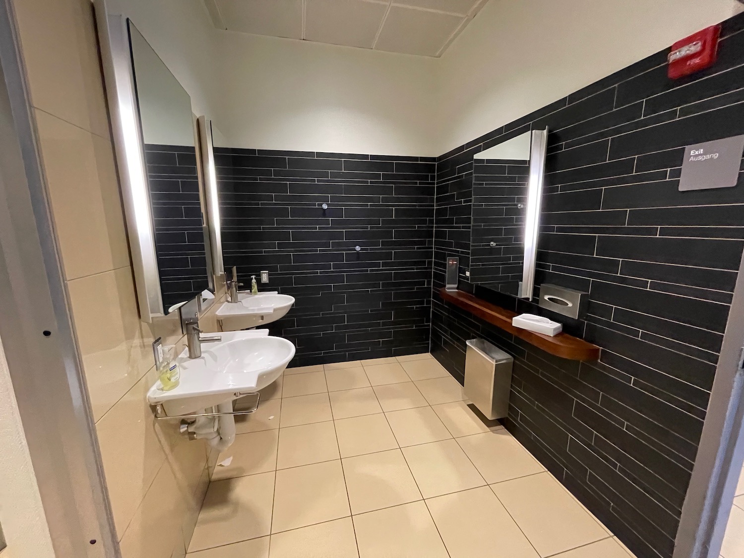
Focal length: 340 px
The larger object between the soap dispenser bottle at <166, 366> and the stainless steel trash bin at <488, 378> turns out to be the stainless steel trash bin.
